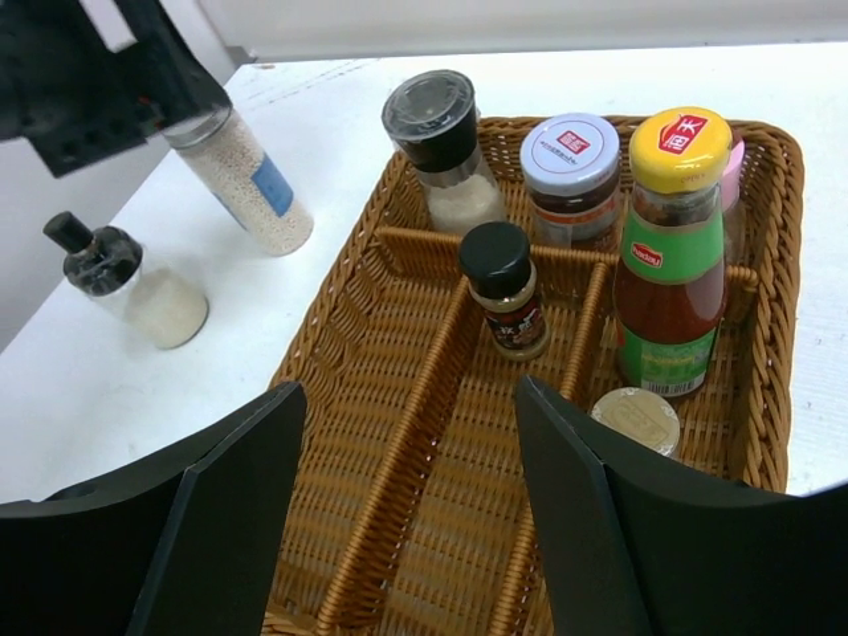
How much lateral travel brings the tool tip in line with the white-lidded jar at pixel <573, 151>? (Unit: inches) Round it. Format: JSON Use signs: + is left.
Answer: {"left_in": -4}
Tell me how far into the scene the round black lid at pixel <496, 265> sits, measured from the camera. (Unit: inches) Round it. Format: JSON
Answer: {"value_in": 11}
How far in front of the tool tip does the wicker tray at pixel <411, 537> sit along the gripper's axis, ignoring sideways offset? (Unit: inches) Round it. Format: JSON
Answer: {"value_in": 1}
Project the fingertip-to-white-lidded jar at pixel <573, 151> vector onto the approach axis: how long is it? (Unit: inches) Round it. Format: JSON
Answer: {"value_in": 8}
